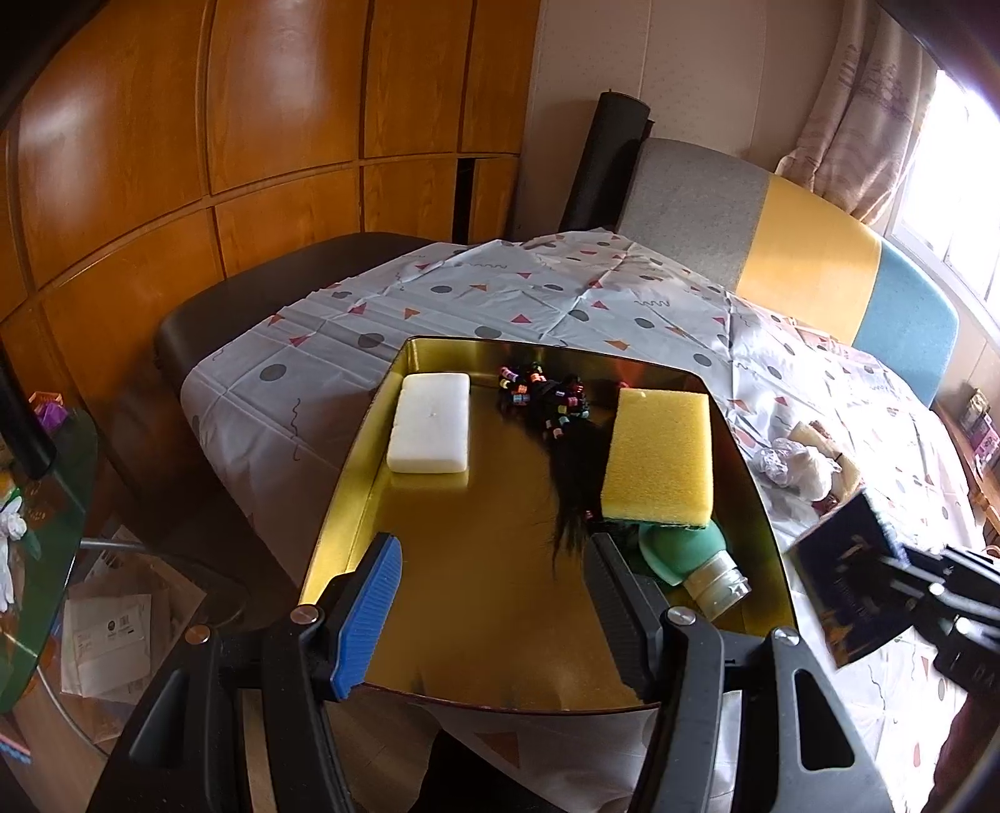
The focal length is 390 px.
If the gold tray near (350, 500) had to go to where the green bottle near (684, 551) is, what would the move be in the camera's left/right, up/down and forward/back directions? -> Right 207 mm, down 31 mm, back 16 mm.
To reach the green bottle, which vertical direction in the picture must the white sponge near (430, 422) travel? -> Down.
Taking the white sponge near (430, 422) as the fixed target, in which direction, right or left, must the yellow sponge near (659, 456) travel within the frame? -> Left.
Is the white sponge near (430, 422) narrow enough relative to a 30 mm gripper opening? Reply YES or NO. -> NO.
